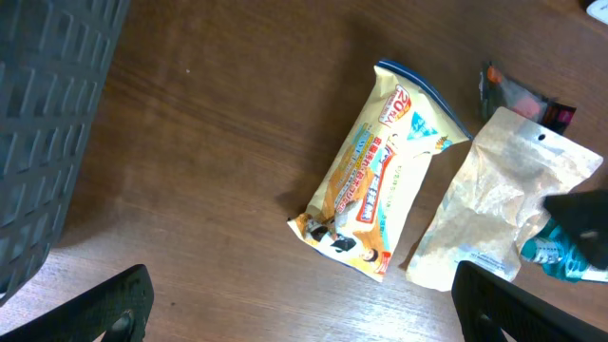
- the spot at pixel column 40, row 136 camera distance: 20 centimetres
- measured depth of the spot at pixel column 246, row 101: 32 centimetres
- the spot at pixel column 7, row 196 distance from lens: 19 centimetres
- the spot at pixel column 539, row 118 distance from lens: 35 centimetres
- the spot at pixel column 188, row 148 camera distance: 31 centimetres
